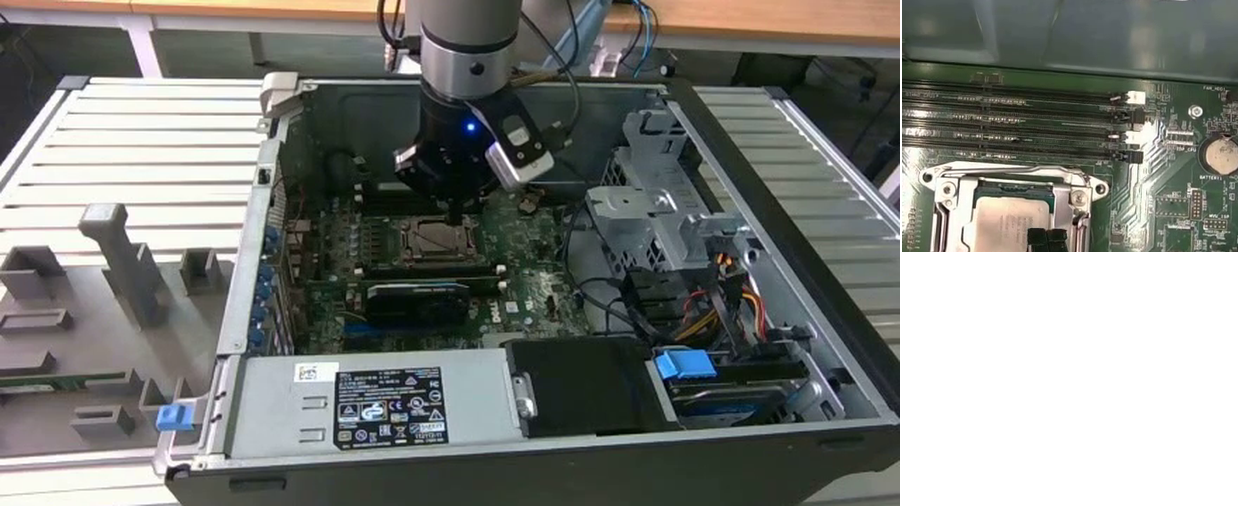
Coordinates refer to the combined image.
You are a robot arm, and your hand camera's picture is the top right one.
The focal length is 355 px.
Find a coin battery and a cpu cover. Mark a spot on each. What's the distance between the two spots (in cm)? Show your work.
Coin battery: pixel (1222, 153), depth: about 19.2 cm
Cpu cover: pixel (952, 210), depth: about 18.5 cm
Difference across the image: about 14.9 cm
Depth difference = 19.2 - 18.5 = 0.7 cm
Total distance = sqrt(difference across the image^2 + depth difference^2) = sqrt(14.9^2 + 0.7^2) = 14.9 cm
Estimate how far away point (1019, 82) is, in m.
0.196
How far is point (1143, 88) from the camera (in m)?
0.200
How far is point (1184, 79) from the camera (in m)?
0.190
